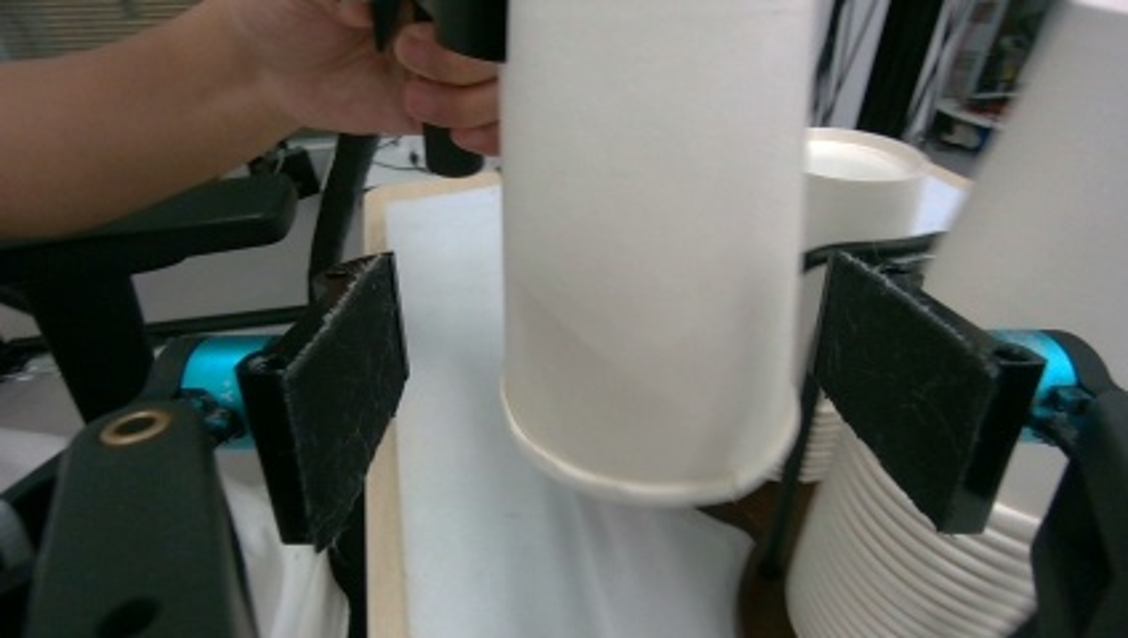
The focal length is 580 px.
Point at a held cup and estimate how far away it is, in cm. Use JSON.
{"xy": [653, 253], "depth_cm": 9.2}
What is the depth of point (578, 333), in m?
0.102
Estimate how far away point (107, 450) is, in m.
0.062
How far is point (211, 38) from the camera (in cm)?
22.5
